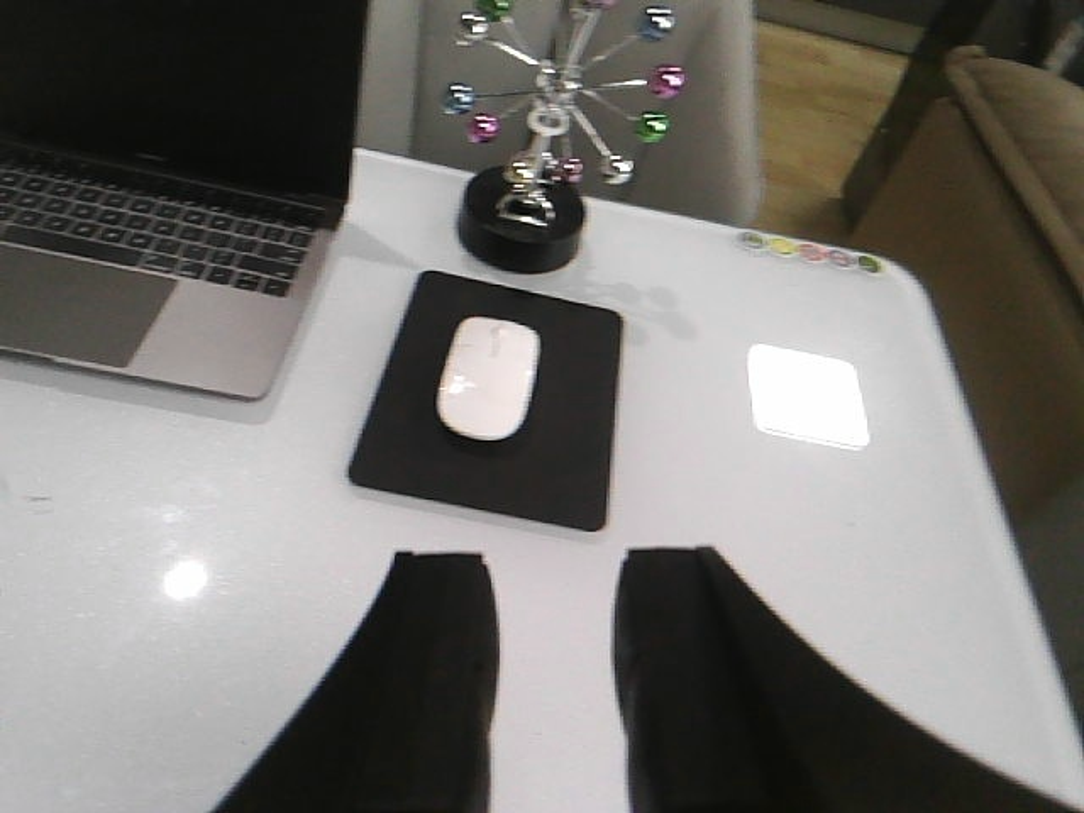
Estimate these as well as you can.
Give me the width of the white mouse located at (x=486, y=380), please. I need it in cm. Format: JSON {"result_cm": 5.9}
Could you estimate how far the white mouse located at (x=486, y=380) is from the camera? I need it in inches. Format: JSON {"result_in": 21.6}
